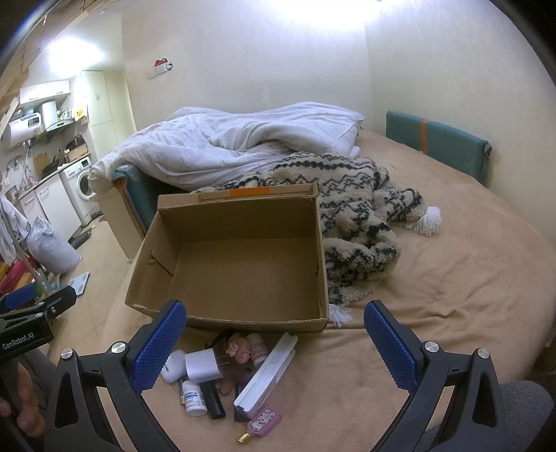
<question>Seen from the camera, which is farther off, the long white box or the spot at (113, 210)?</question>
<answer>The spot at (113, 210).</answer>
<question>Which is farther from the spot the photo was taken from, the spot at (447, 257) or the spot at (447, 151)?</question>
<answer>The spot at (447, 151).</answer>
<question>Locate the white duvet with one point.</question>
<answer>(236, 143)</answer>
<question>Give the pixel coordinates of the black tube.</question>
<answer>(213, 400)</answer>
<question>How far away does the spot at (254, 234) sit from the point where this was shot? No need to be exact. Write numbers in words.</question>
<answer>Three hundred ninety-two millimetres.</answer>
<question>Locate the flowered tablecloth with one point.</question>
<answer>Not found.</answer>
